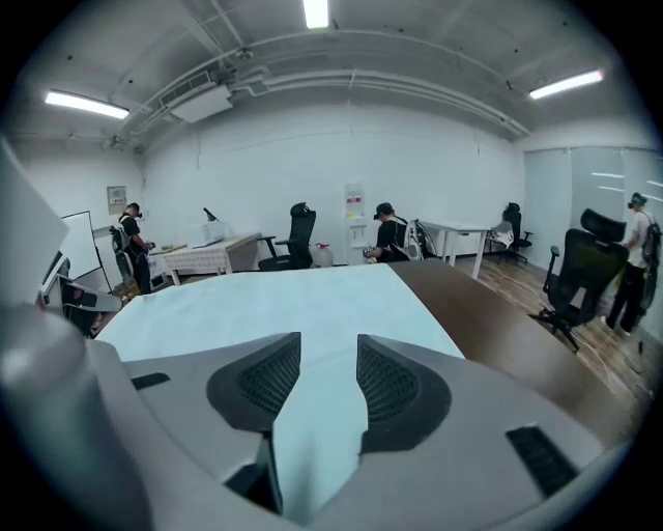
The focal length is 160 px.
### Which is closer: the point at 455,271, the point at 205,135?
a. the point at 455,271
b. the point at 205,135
a. the point at 455,271

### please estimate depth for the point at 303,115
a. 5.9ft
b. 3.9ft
a. 5.9ft

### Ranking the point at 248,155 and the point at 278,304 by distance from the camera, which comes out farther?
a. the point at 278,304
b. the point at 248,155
b. the point at 248,155

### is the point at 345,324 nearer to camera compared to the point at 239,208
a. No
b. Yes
b. Yes

